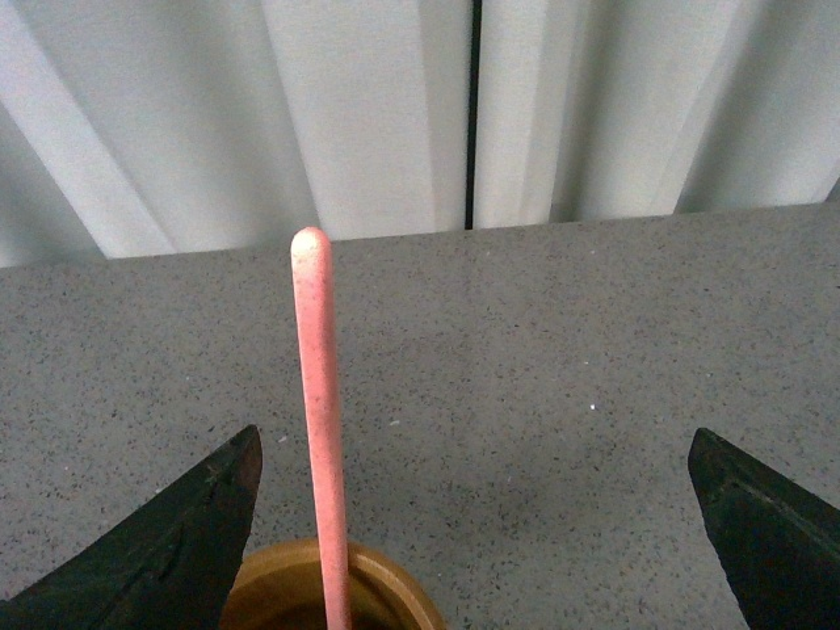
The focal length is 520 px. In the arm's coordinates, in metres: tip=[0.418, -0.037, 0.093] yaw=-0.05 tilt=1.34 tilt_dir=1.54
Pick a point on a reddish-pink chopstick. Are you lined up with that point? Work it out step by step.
Reddish-pink chopstick: pixel (318, 408)
Spot straight below the gripper: below the image
Gap right in the image ≈ -0.030 m
Gap up in the image ≈ 0.011 m
Image right, in the arm's axes = (cos(yaw), sin(yaw)) = (cos(-0.05), sin(-0.05)) = (0.999, -0.050)
Image up, in the arm's axes = (-sin(yaw), cos(yaw)) = (0.050, 0.999)
Move = gap right × image right + gap up × image up = -0.030 × (0.999, -0.050) + 0.011 × (0.050, 0.999) = (-0.029, 0.012) m
New position = tip + move = (0.418, -0.037) + (-0.029, 0.012) = (0.389, -0.025) m
Distance to move = √((-0.029)² + 0.012²) = 0.031 m
Lined up (within 0.02 m)? 0.031 ≥ 0.02, so no
